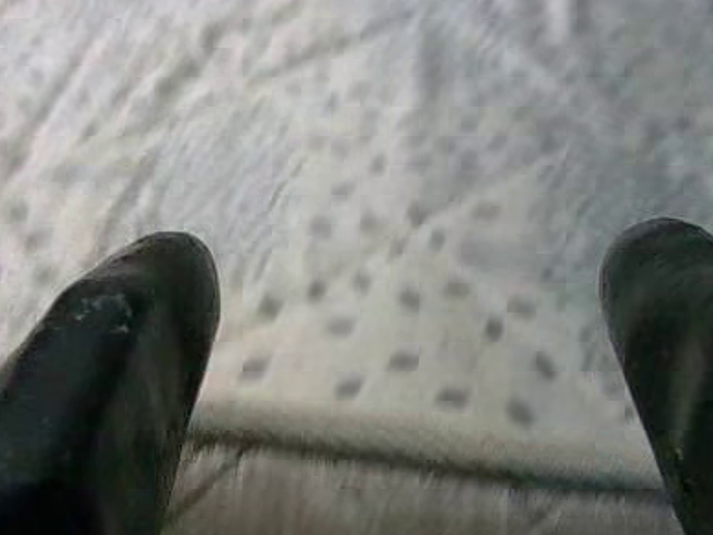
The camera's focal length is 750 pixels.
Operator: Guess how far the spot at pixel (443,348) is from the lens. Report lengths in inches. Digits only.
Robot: 8
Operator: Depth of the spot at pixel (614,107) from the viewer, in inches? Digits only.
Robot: 11
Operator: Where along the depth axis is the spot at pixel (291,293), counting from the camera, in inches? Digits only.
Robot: 9
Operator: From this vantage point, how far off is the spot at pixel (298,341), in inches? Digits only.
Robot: 9
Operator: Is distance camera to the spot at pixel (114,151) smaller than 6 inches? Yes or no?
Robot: No.
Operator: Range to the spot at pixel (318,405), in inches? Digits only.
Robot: 8
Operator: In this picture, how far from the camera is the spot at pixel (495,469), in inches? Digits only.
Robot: 8
